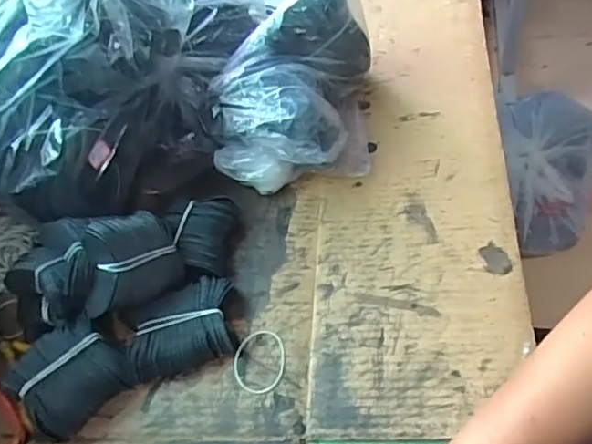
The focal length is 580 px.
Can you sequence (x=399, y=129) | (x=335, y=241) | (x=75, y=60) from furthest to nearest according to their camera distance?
1. (x=399, y=129)
2. (x=335, y=241)
3. (x=75, y=60)

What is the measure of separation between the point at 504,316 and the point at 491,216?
109 mm

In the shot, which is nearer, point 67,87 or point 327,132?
point 67,87

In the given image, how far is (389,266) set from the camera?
55.4 cm

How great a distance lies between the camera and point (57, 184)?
0.544 metres

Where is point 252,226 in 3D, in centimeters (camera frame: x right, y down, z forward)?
(-4.4, 0.5, 60.3)

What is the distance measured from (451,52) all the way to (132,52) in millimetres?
379

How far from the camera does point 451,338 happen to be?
501 millimetres

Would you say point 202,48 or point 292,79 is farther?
point 202,48

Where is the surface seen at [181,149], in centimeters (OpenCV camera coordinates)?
(-12.0, -7.6, 62.4)

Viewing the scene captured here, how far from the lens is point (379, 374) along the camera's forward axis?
495 mm

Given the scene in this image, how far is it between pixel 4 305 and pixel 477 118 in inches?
20.82

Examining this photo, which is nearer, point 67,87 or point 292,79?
point 67,87

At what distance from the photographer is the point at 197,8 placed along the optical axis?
666 mm

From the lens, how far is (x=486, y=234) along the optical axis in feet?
1.818

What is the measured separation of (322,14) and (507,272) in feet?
1.060

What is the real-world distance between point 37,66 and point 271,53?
8.57 inches

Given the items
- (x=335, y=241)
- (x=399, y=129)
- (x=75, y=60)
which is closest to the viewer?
(x=75, y=60)

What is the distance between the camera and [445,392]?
0.474 m

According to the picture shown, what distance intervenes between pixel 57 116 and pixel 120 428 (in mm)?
277

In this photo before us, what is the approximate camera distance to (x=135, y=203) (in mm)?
641

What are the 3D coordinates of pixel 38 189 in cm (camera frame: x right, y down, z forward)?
(-22.9, -2.9, 54.0)

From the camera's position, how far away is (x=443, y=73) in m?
0.686
